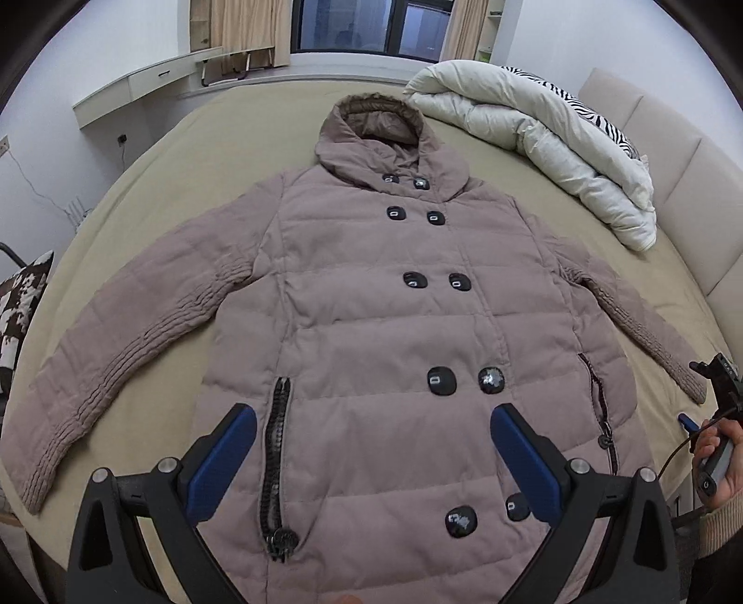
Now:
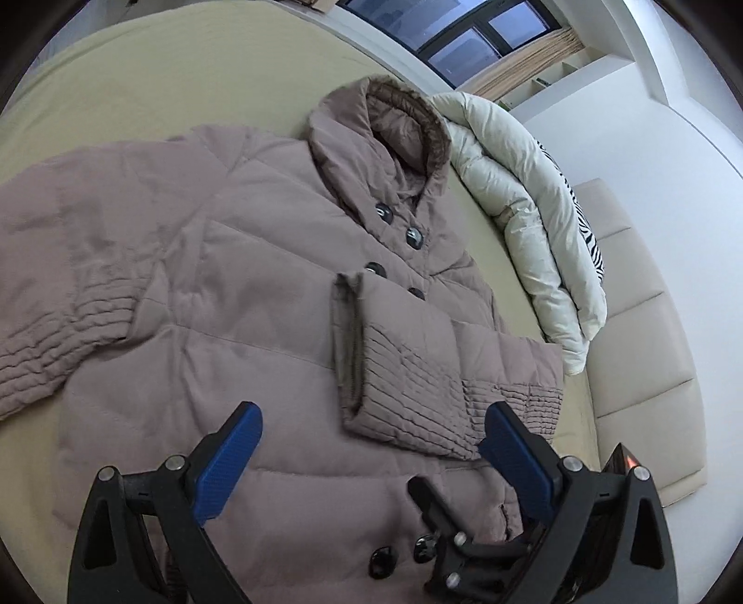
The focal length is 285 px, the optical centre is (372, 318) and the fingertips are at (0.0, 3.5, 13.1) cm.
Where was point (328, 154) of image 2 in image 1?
[333, 163]
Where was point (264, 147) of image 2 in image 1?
[296, 178]
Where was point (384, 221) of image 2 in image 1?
[393, 182]
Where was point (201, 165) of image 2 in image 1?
[263, 201]
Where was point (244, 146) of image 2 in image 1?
[283, 183]
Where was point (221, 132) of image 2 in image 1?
[265, 182]
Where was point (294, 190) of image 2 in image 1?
[322, 190]
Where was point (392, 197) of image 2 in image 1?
[391, 167]
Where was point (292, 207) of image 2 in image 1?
[325, 199]
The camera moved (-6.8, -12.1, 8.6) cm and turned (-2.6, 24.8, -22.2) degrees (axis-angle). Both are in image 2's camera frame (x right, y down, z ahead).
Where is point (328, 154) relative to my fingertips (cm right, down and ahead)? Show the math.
Match in image 1: (333, 163)
Lens distortion: too large to triangulate
Estimated depth: about 24.1 cm
Right of the camera: about -4.3 cm
Down from the camera: about -16.0 cm
From the fingertips = (right, down, depth) - fingertips = (-4.3, -16.0, 24.1) - (0.0, 3.5, 13.1) = (-4.3, -19.5, 11.0) cm
Between the fingers? no
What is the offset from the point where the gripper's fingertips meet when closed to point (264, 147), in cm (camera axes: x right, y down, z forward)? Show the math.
Match in image 1: (296, 178)
Lens distortion: significant, but it mostly cancels in the depth
Without the rotation = (296, 178) rotated by (2.6, -24.8, 22.2) degrees = (219, 82)
Shift in y = 82 - 147 = -65 px
Pixels from centre = 82 - 318 = -236 px
Depth = (focal length * move down - pixels from centre * move ahead) / shift = (285 * (-12.1) - (-236) * 8.6) / (-65) = (-3448.5 - (-2029.6)) / (-65) = -1418.9 / (-65) = 21.8 cm
Right of the camera: about -10.1 cm
Down from the camera: about -16.0 cm
From the fingertips = (right, down, depth) - fingertips = (-10.1, -16.0, 21.8) - (0.0, 3.5, 13.1) = (-10.1, -19.5, 8.7) cm
Between the fingers? no
